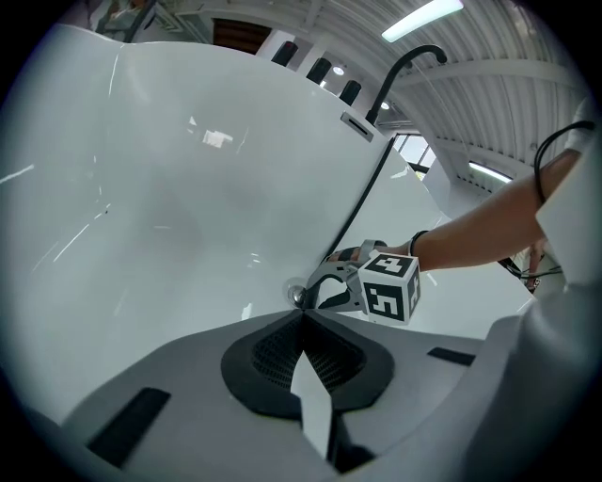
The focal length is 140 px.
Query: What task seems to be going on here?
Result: Someone seems to be using a hand-held gripper inside a glossy white basin, perhaps to clean it or to handle something near the drain.
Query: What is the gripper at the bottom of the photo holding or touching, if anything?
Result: Its dark jaws are near the basin surface, but it isn't clear that they are holding anything.
Query: Estimate, in the real 3D scene, the distance from the spot at column 362, row 201 to the small dark fitting at column 356, row 125.
Result: approximately 218 millimeters
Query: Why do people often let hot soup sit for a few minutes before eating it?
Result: They let it cool so that it doesn't burn their mouth.
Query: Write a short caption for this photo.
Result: A fisheye view of a shiny white basin with a black curved faucet and a person's arm reaching in from the right.
Query: Of the small dark fitting at column 356, row 125 and the spot at column 362, row 201, which has the smaller depth?
Result: the small dark fitting
